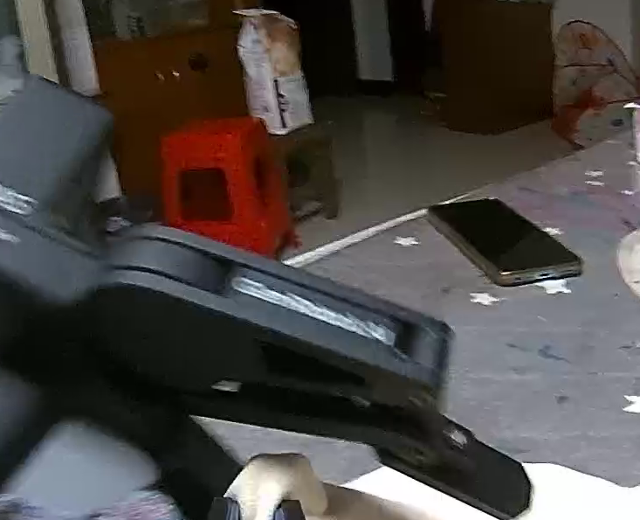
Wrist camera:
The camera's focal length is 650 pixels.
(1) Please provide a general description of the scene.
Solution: A dark robotic arm or gripper extends across the foreground above a grey, star-patterned surface on which a phone is lying. Beyond it is a room with a tiled-looking floor, brown wooden furniture, and a bright red stool. A tall, pale printed bag stands near the stool.
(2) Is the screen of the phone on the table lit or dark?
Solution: It is dark.
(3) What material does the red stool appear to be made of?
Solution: Plastic.
(4) I want to know how far the red stool @ [223, 182] is from the camera.
Solution: I'd say 2.0 metres.
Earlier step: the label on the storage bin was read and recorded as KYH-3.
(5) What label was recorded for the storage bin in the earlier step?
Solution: The recorded label for the storage bin was KYH-3.
(6) Say the depth of the surface at [187, 87].
Solution: 2.2 metres or so.
(7) How far does the camera sit from the surface at [352, 183]?
Solution: 3.1 metres from the camera.
